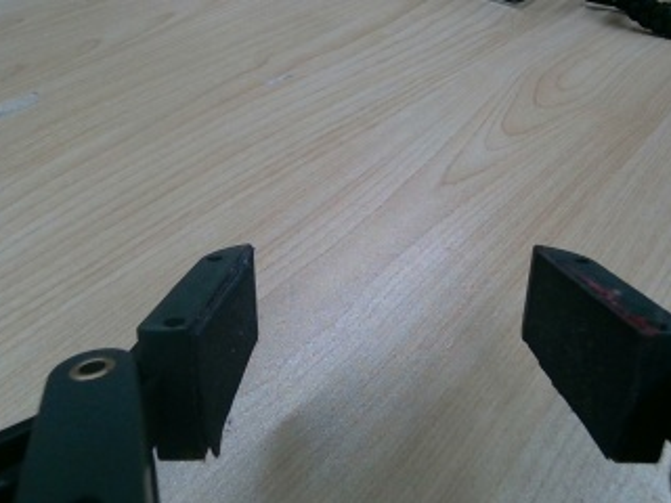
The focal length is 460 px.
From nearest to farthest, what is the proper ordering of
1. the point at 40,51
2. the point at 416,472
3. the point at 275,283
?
1. the point at 416,472
2. the point at 275,283
3. the point at 40,51

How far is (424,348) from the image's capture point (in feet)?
0.487

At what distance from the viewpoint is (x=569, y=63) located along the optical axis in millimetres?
278

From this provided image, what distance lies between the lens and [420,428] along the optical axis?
0.431 ft

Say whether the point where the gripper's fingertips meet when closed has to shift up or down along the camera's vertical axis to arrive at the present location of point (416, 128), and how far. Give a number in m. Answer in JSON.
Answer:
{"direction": "up", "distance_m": 0.070}

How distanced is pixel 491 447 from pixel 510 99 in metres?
0.194

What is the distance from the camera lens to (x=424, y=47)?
29.4cm

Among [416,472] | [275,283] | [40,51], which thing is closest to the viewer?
[416,472]

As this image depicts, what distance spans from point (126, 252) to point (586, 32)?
323 millimetres

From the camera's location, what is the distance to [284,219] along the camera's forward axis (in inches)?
7.45

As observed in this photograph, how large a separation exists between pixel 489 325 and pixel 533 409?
0.099ft

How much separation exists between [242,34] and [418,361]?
0.260 metres

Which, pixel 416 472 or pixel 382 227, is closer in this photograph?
pixel 416 472

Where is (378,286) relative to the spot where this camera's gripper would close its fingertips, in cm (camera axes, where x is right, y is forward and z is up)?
(0.2, 5.3, -0.6)

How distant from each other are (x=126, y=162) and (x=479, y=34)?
241 mm

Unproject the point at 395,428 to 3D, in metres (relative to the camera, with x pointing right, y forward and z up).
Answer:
(0.017, 0.132, -0.052)

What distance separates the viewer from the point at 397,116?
23.9 centimetres

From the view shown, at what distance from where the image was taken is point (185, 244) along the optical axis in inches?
7.11

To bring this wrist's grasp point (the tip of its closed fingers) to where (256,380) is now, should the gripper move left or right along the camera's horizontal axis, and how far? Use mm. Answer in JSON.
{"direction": "left", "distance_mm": 38}

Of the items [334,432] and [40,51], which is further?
[40,51]

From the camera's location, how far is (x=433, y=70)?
0.274 metres

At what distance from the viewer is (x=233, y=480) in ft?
0.404

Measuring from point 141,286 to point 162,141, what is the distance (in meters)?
0.092

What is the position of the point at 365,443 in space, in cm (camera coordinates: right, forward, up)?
(0.9, 12.9, -5.5)

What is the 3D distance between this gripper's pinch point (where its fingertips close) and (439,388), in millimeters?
49

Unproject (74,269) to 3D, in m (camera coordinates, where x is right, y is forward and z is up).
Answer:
(-0.098, 0.173, -0.007)
